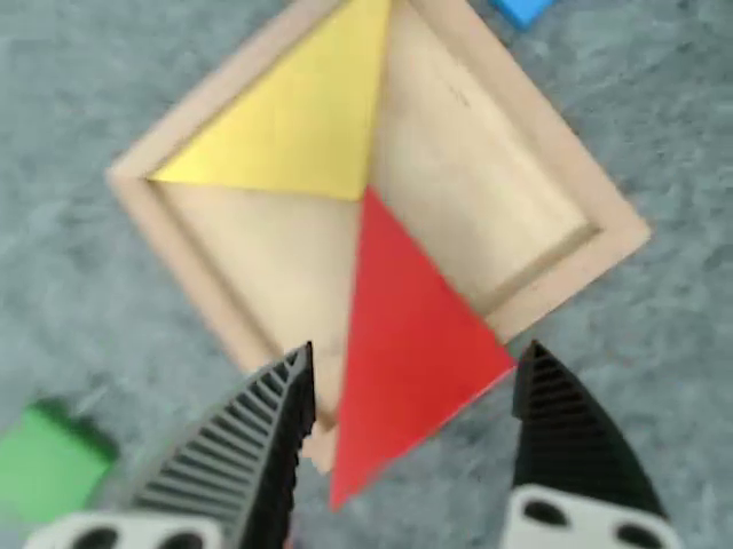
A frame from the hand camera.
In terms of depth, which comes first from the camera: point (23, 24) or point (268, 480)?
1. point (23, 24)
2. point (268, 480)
2

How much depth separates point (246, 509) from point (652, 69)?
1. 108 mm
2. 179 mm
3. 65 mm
3

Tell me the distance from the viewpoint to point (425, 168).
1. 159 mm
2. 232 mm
1

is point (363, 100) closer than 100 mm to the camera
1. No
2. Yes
1

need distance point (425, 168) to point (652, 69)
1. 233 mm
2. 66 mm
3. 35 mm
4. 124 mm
2

